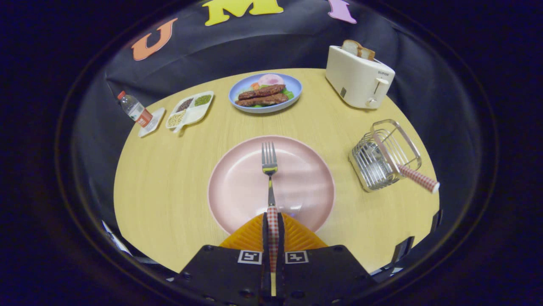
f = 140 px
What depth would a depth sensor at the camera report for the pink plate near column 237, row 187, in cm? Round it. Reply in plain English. From the look of it, the pink plate near column 237, row 187 is 22 centimetres from the camera.
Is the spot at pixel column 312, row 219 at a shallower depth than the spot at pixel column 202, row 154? yes
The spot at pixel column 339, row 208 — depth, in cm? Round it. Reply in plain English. The spot at pixel column 339, row 208 appears at a camera distance of 19 centimetres.
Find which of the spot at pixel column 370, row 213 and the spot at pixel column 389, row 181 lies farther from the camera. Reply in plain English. Looking at the spot at pixel column 370, row 213 and the spot at pixel column 389, row 181, the one further back is the spot at pixel column 370, row 213.
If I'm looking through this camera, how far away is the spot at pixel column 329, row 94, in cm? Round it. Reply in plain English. The spot at pixel column 329, row 94 sits 36 centimetres from the camera.
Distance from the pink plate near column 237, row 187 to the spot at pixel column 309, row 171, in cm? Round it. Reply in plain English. Taking depth into account, the spot at pixel column 309, row 171 and the pink plate near column 237, row 187 are 12 centimetres apart.
